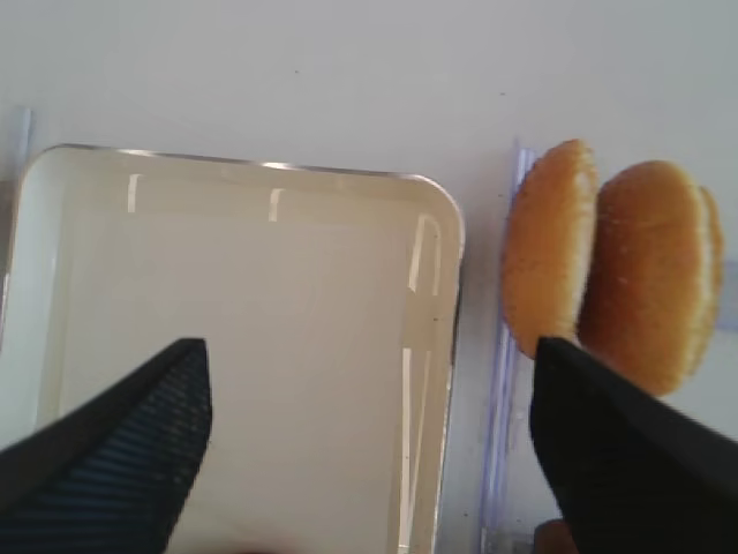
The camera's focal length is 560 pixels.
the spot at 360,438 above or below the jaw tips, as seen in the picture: below
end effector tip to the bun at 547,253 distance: 0.10m
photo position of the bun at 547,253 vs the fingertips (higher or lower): higher
